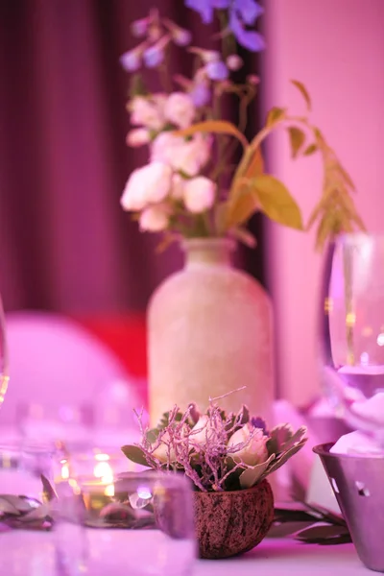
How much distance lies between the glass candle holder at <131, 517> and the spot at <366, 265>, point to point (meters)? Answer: 0.278m
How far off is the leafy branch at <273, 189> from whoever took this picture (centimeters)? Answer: 149.7cm
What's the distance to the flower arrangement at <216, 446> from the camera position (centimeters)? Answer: 113.8cm
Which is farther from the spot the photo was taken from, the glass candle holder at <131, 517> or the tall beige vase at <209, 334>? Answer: The tall beige vase
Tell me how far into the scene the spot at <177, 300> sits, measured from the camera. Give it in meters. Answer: 1.630m
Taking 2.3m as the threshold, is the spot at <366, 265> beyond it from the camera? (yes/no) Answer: No
